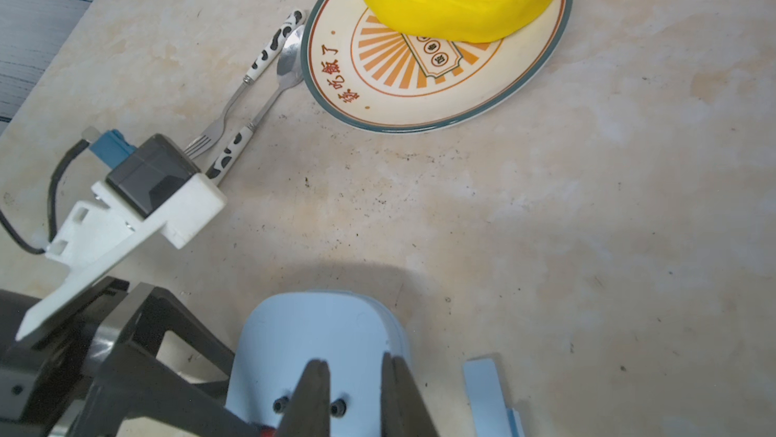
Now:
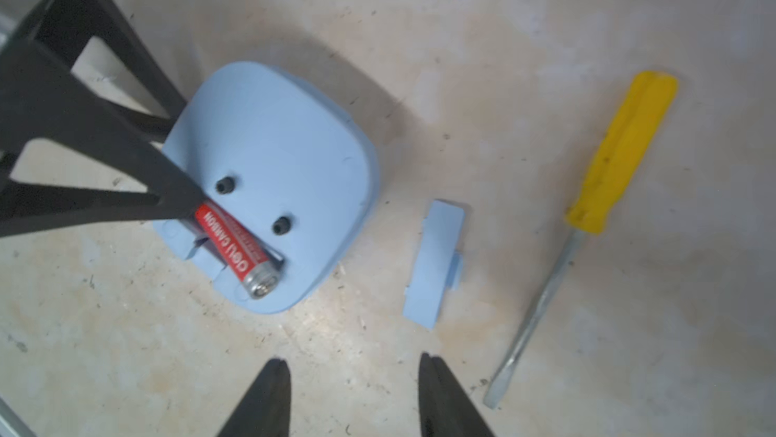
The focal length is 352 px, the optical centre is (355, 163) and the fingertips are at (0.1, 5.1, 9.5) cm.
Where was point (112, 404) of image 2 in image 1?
out of view
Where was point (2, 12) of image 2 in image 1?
[113, 327]
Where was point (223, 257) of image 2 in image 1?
out of view
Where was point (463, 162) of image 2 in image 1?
[472, 315]
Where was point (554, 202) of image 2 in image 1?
[566, 313]
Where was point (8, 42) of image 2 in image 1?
[114, 345]
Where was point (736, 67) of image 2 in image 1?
[623, 149]
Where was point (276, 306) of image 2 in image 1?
out of view
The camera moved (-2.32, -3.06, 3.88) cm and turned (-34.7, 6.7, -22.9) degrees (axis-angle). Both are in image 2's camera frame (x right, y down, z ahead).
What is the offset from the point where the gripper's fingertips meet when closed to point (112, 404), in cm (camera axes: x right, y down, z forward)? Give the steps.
Match in image 1: out of view, so can't triangulate
Depth ≈ 20.5 cm
Right of the camera ≈ -14.2 cm
Down from the camera ≈ 13.1 cm
From the fingertips = (right, down, depth) - fingertips = (-14.2, 13.1, 20.5) - (0.1, 5.1, 9.5) = (-14.3, 8.0, 11.0) cm
Between the fingers? no
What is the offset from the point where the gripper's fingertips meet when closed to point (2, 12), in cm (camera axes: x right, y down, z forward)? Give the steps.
Match in image 1: (113, 327)
Lens distortion: small
Without the rotation = (113, 327) rotated by (34.7, -6.7, 22.9) degrees = (44, -12)
Disparity in x = 44 - 2 = 42 px
Pixels from centre = 44 - 355 = -311 px
Depth = (focal length × move right - pixels from centre × move ahead) / disparity = (352 × (-2.32) - (-311) × 3.88) / 42 = (-816.64 - (-1206.68)) / 42 = 390.04 / 42 = 9.3 cm
Right of the camera ≈ -9.3 cm
Down from the camera ≈ -3.8 cm
From the fingertips = (right, down, depth) - fingertips = (-9.3, -3.8, 9.3) - (0.1, 5.1, 9.5) = (-9.4, -8.9, -0.2) cm
Between the fingers? no
